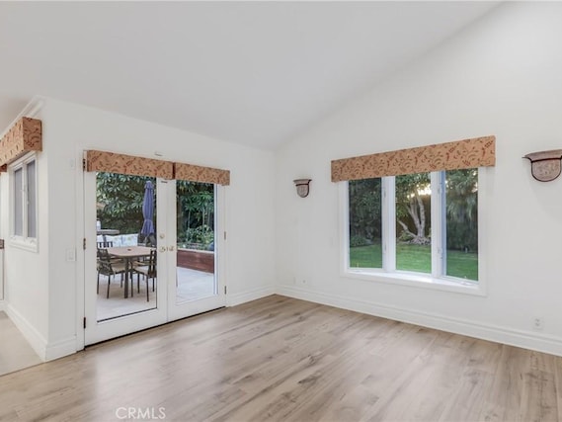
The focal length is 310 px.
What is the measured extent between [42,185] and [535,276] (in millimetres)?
5057

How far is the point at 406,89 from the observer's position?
4.04m

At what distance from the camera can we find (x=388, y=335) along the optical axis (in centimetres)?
354

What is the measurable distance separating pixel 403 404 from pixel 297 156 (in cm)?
376

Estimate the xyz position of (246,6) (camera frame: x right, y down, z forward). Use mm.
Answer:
(-297, -1749, 2654)

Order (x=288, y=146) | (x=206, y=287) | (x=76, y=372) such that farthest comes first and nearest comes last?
(x=288, y=146)
(x=206, y=287)
(x=76, y=372)

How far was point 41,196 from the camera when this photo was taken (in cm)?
309

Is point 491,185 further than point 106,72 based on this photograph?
Yes

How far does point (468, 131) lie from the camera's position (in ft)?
11.7

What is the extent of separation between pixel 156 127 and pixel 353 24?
2515mm

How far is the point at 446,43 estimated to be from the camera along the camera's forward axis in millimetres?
3711

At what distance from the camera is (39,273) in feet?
10.3

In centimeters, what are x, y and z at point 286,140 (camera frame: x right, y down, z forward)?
(10, -118, 523)

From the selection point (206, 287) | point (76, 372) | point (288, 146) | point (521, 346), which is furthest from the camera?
point (288, 146)

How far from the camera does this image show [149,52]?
2813 millimetres

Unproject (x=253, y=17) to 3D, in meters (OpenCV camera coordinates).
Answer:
(-0.25, -1.73, 2.77)

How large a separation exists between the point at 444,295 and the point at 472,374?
1.15 m

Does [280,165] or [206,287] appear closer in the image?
[206,287]

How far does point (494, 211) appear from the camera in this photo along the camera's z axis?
3.43 meters

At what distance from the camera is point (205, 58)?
308 centimetres

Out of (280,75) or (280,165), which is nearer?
(280,75)

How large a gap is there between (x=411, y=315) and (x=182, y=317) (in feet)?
9.64

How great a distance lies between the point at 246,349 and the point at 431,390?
5.52ft
